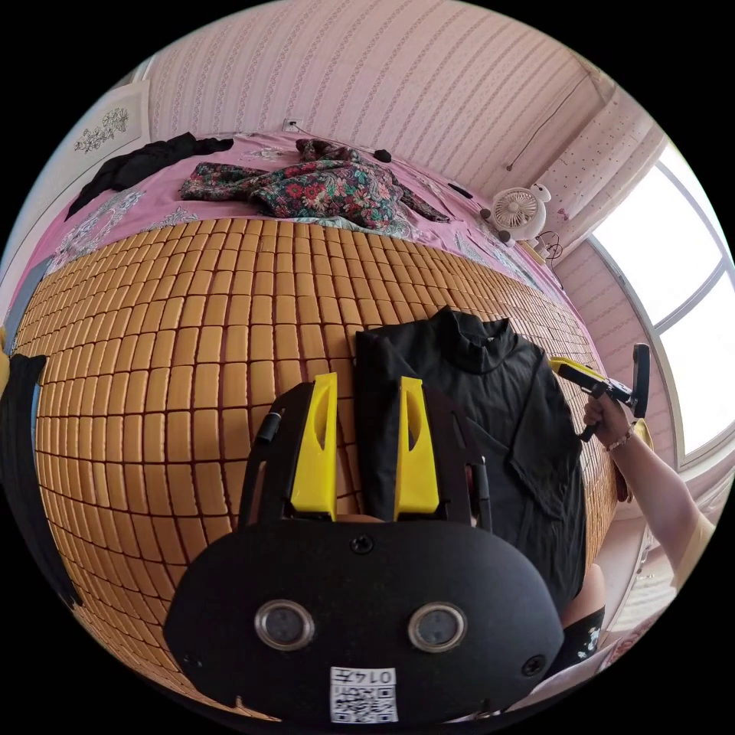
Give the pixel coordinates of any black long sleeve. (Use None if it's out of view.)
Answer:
(490,413)
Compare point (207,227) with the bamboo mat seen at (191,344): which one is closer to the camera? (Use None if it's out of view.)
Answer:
The bamboo mat seen at (191,344)
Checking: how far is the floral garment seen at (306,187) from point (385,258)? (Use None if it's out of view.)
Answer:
16.7 centimetres
